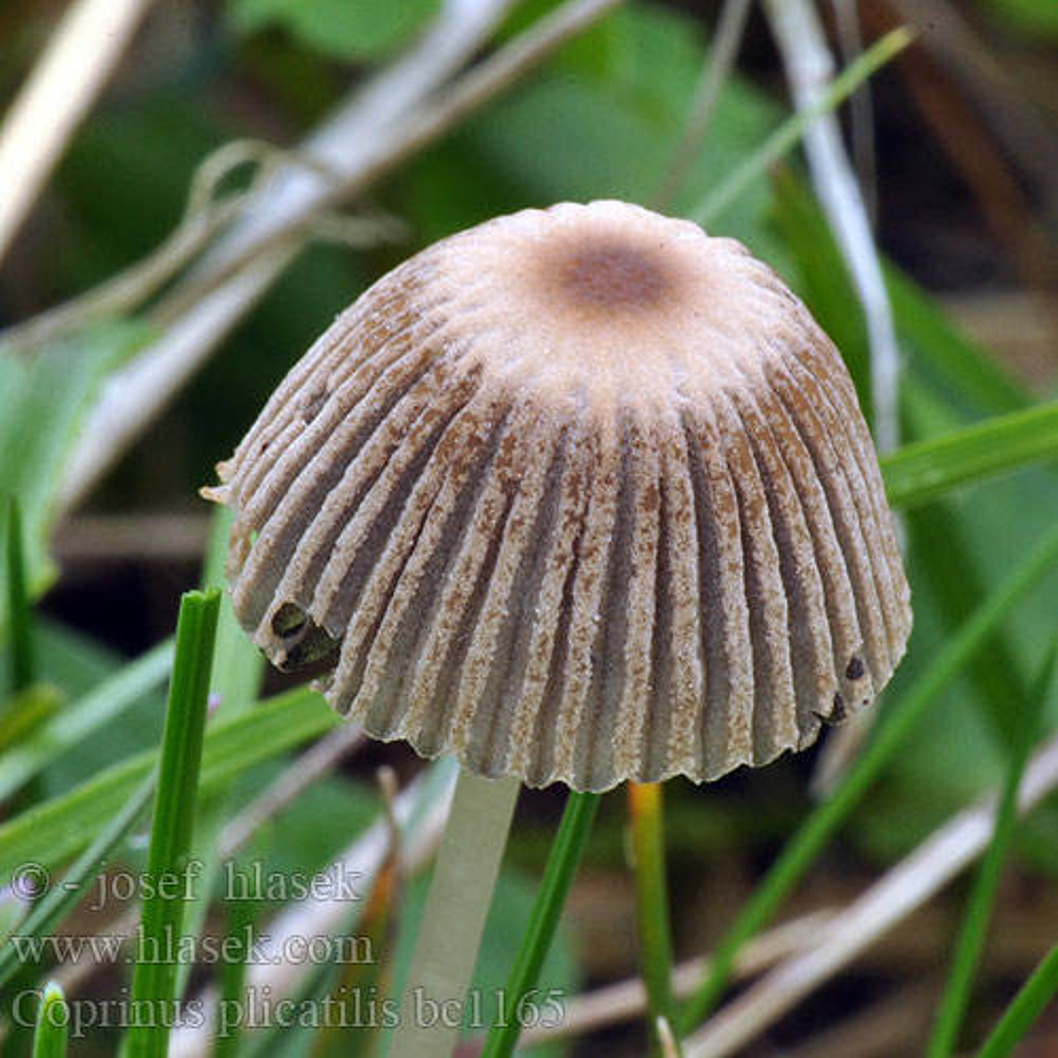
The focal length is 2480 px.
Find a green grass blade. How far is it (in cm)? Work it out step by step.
Pixel: (800, 125)
Opposite edges: (690, 219), (908, 30)
Span in the image = sqrt((908 - 690)^2 + (219 - 30)^2) = 289 px
Physical span: about 1.0 cm
Distance from the camera = focal length * physical span / span in the image = 2480 * 1.0 / 289 = 8.6 cm
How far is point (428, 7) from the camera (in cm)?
10.3
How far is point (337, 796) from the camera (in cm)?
9.5
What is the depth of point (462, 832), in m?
0.06
